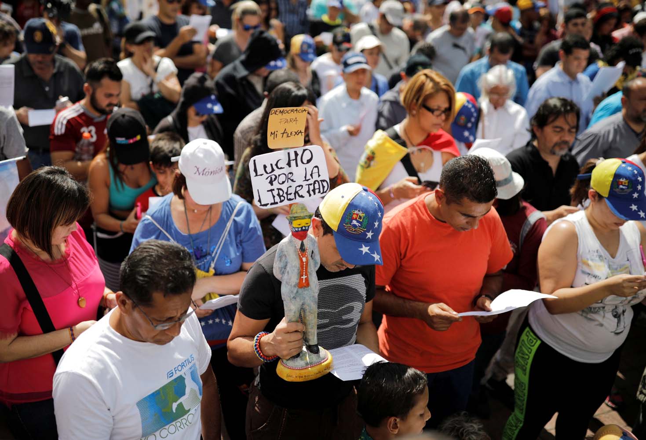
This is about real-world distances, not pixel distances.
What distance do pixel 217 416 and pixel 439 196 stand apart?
1.47 meters

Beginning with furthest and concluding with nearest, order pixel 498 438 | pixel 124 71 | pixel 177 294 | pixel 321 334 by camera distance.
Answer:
pixel 124 71 → pixel 498 438 → pixel 321 334 → pixel 177 294

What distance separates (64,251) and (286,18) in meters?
9.12

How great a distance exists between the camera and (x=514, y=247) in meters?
3.46

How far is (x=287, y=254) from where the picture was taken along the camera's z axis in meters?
2.10

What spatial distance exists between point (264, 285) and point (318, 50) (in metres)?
7.56

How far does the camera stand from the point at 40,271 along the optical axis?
2418 millimetres

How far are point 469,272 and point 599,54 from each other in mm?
7051

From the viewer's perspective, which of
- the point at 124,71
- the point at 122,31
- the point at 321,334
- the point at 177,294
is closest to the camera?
the point at 177,294

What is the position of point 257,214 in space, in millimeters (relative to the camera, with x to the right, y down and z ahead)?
(-417, -35, 3658)

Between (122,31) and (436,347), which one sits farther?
(122,31)

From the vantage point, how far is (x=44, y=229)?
2.39m

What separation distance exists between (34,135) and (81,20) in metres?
3.37

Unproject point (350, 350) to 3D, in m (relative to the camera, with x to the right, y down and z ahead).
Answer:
(0.12, 0.58, 2.52)

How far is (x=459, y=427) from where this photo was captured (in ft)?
8.91

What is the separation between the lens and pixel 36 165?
4.88 m

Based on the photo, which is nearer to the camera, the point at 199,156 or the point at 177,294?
the point at 177,294

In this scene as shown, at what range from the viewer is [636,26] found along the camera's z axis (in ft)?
25.3

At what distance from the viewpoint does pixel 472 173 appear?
267cm

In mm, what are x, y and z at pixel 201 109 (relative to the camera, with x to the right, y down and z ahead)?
(-987, -893, 4629)

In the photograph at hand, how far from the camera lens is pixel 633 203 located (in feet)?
9.86

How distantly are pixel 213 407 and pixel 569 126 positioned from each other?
10.1 feet

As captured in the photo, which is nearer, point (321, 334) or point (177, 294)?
point (177, 294)
